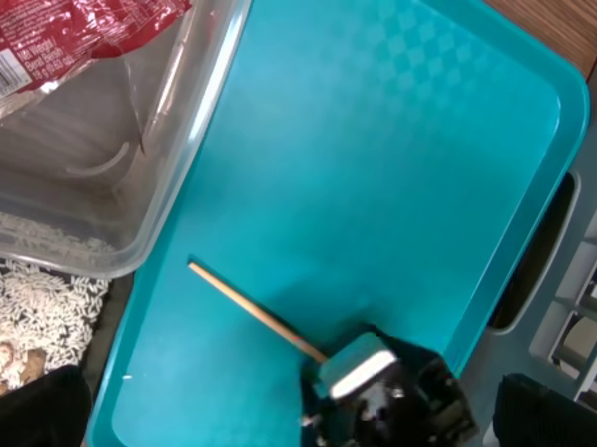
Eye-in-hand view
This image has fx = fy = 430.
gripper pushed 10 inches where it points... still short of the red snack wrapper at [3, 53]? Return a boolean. False
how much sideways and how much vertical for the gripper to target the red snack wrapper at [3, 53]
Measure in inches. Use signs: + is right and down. [-5.4, -2.5]
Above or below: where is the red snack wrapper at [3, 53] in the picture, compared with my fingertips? Above
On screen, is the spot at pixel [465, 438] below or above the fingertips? Below
